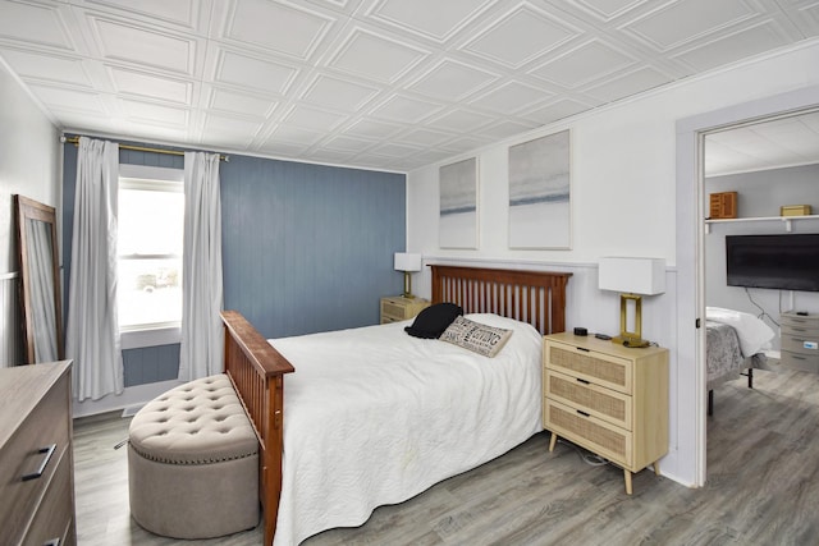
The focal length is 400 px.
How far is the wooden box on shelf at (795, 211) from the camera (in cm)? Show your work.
Endpoints: (779, 211), (811, 209)
Real size ≈ 38.2 cm
Apparent size = sqrt((811 - 779)^2 + (211 - 209)^2) = 32 px
Depth = focal length * real size / apparent size = 400 * 38.2 / 32 = 477.5 cm
